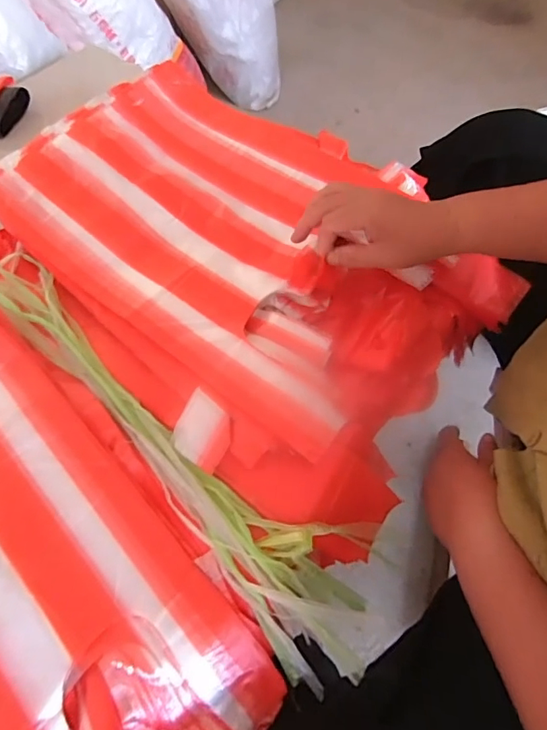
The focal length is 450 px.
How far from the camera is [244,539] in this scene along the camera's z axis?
0.40 m

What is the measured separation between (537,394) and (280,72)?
3.987 feet

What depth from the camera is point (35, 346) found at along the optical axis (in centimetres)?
47.9

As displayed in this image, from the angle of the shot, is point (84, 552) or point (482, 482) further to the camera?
point (482, 482)

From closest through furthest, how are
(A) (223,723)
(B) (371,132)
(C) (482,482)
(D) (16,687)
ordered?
(D) (16,687), (A) (223,723), (C) (482,482), (B) (371,132)

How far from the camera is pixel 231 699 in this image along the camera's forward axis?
383 mm

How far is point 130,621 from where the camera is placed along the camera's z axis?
14.56 inches

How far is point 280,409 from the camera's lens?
414mm

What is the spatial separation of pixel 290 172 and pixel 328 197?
0.407ft

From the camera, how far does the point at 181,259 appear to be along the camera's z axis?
486mm

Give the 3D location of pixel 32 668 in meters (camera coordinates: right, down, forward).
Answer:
(-0.159, 0.193, 0.352)

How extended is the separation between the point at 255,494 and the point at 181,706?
145mm

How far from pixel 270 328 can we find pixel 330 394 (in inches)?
3.47

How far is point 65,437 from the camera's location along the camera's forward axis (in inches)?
16.65

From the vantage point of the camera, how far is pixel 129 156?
0.51 metres

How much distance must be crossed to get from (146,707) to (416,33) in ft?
5.78

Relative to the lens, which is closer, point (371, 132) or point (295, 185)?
point (295, 185)

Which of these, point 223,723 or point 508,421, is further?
point 508,421

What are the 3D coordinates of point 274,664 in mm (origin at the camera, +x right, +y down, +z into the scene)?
(3, 220, 397)

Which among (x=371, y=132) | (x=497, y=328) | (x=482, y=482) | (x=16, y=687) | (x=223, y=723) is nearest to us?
(x=16, y=687)

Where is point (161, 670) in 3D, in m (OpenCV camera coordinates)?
(-0.076, 0.206, 0.368)

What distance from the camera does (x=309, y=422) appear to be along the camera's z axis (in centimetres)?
41.0

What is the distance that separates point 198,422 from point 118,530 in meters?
0.10
